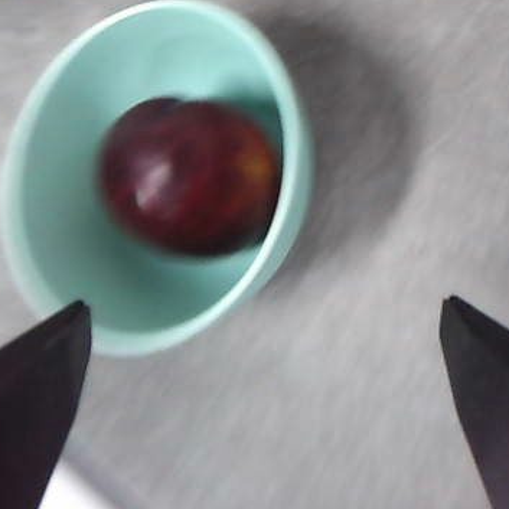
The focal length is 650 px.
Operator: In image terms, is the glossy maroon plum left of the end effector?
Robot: Yes
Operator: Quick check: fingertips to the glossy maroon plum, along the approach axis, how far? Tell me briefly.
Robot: Roughly 10.0 cm ahead of the tips.
